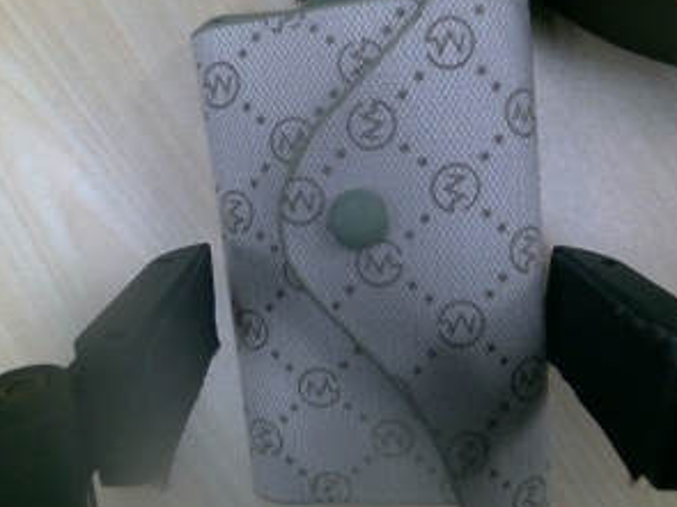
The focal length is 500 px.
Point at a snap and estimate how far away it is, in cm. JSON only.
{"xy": [354, 221], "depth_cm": 8.9}
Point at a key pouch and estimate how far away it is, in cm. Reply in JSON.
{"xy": [388, 246], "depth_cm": 9.0}
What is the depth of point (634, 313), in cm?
6.8
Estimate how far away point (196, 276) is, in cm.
9.2
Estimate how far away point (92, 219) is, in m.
0.127
